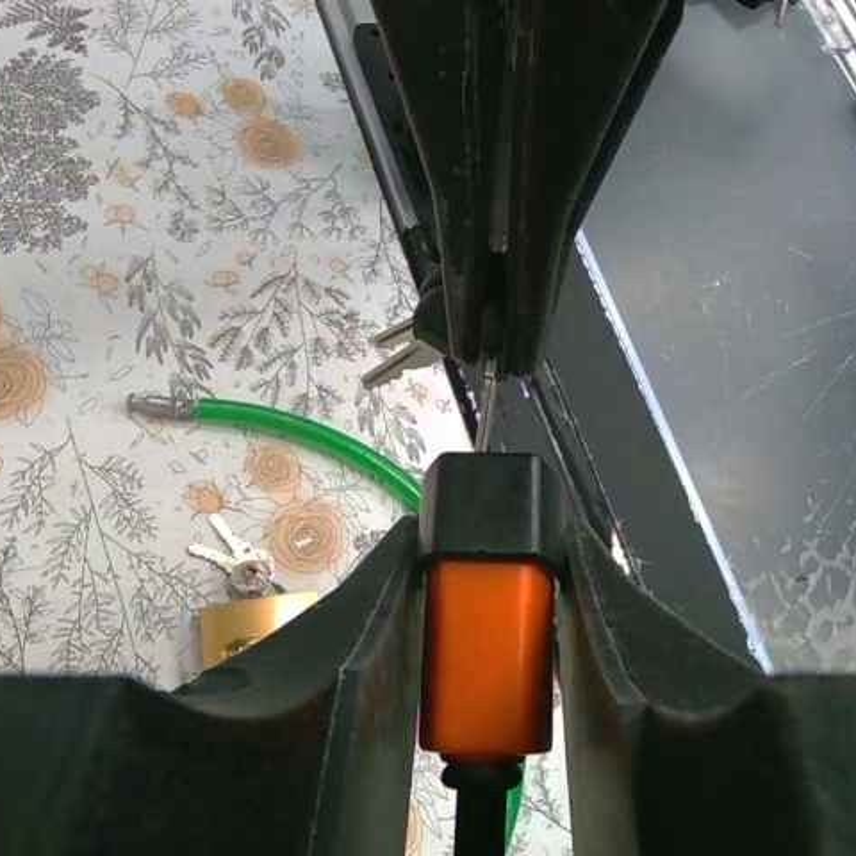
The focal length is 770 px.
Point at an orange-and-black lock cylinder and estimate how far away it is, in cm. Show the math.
Pixel: (494, 500)
Opposite edges: (493, 453), (493, 760)
Apparent size = 760 - 453 = 307 px
Actual size ~ 4.2 cm
Depth = focal length * actual size / apparent size = 770 * 4.2 / 307 = 10.5 cm
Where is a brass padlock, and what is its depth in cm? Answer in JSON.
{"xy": [238, 623], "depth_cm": 36.2}
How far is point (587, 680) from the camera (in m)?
0.085
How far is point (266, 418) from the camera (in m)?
0.411
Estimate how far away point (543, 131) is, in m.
0.110
